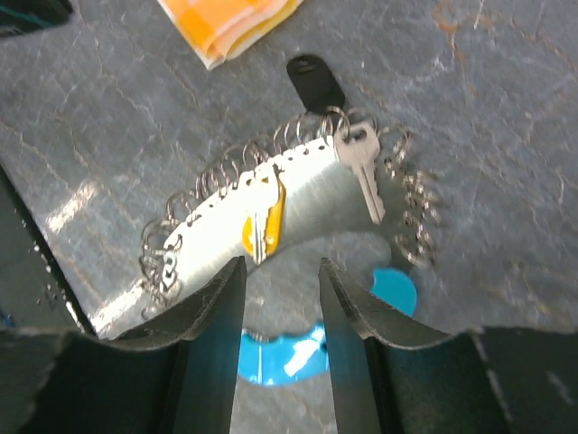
<question>State whether the key @ (358, 151) appears left or right of the gripper. Answer in JSON.</question>
<answer>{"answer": "right"}</answer>
<question>Quick sanity check: is the yellow tag closer than 9 centimeters to the end effector tips? Answer in JSON.</question>
<answer>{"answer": true}</answer>
<question>Along the tool's pointing axis, how far past the tip is the key @ (358, 151), in centimeters? Answer in JSON.</question>
<answer>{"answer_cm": 7.2}</answer>
